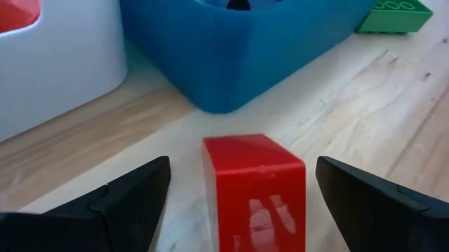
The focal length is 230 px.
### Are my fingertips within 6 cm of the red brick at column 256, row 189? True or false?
true

